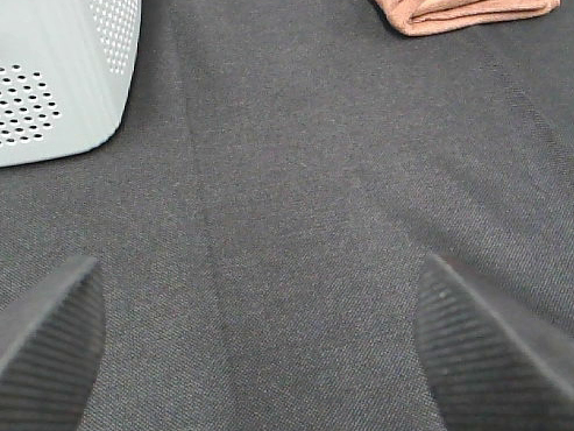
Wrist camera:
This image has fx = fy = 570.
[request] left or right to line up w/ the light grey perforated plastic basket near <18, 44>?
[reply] Left.
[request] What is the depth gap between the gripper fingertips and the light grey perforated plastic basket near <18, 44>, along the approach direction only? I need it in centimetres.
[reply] Around 26.7 cm.
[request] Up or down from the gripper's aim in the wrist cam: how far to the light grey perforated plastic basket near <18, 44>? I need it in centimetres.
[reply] 0.2 cm up.
